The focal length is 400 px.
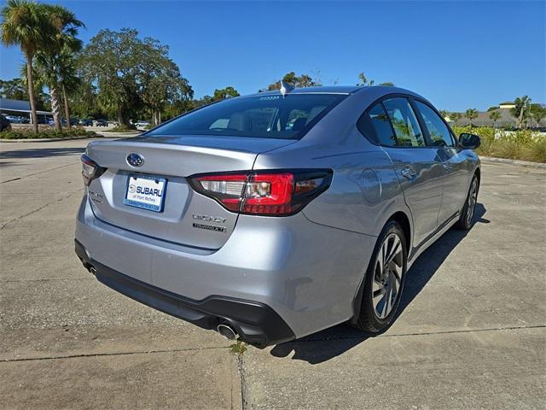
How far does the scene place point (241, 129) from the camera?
7.93ft

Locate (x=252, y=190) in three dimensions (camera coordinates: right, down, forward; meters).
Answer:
(-0.09, -0.06, 1.76)

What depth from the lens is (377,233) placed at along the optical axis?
2311mm

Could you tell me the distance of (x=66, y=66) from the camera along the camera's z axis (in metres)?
32.8

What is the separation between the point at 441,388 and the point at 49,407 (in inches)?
79.5

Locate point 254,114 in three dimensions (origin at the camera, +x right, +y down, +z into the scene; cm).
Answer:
(-13, -63, 275)

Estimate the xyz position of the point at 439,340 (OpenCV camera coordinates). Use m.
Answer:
(1.09, 0.88, 2.61)

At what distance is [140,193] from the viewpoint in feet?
7.06

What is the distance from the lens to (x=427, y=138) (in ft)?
11.4

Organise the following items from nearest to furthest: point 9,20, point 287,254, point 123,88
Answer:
point 287,254 < point 9,20 < point 123,88

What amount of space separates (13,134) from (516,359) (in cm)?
2914

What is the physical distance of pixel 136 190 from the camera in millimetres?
2172

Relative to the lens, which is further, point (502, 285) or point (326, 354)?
point (502, 285)

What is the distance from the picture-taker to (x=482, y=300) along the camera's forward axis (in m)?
3.20

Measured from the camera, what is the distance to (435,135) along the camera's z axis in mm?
3732

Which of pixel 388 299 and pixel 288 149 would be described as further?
pixel 388 299

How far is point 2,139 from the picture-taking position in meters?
24.1

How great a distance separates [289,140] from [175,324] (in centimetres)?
157

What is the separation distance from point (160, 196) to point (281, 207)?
68 centimetres

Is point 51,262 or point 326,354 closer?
point 326,354

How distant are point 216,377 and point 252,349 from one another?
340 millimetres

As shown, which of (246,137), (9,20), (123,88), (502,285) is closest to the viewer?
(246,137)

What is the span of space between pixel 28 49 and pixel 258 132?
2831 cm
